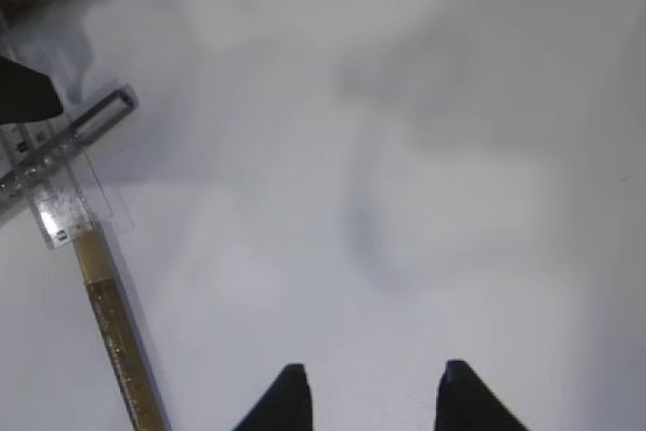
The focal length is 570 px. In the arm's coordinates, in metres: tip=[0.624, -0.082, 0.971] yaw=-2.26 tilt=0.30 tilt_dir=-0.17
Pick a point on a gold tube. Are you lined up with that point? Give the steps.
Gold tube: at (123, 352)
Going straight down, the gripper lands at: (415, 252)
Gap right in the image ≈ -0.154 m
Gap up in the image ≈ -0.055 m
Image right, in the arm's axes = (cos(yaw), sin(yaw)) = (cos(-2.26), sin(-2.26)) = (-0.636, -0.772)
Image up, in the arm's axes = (-sin(yaw), cos(yaw)) = (0.772, -0.636)
Move = gap right × image right + gap up × image up = -0.154 × (-0.636, -0.772) + (-0.055) × (0.772, -0.636) = (0.055, 0.154) m
Goal = tip + move = (0.624, -0.082) + (0.055, 0.154) = (0.679, 0.072) m
Length of the move = √(0.055² + 0.154²) = 0.164 m
Lined up (within 0.02 m)? 0.164 ≥ 0.02, so no
